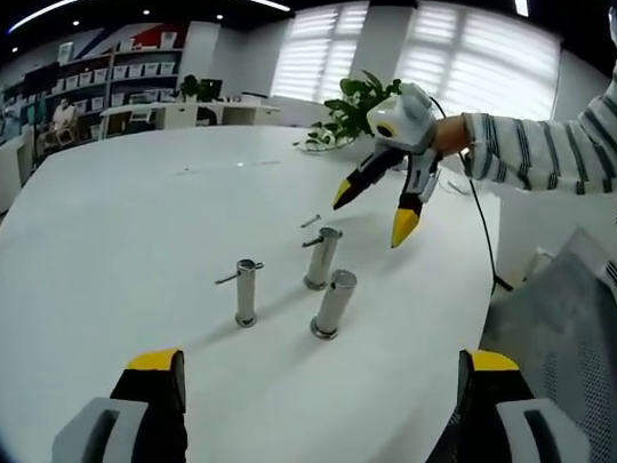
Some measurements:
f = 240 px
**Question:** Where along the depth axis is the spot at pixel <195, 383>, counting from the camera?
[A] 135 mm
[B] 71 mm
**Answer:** A

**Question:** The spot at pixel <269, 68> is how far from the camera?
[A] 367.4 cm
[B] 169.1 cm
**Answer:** A

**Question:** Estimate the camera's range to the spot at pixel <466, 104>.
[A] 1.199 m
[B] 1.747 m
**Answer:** B

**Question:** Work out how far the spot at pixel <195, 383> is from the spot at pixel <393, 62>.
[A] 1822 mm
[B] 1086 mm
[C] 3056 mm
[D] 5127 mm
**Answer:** C

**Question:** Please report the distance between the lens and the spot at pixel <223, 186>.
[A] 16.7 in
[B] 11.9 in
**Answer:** A

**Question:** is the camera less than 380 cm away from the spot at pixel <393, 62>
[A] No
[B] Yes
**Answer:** B

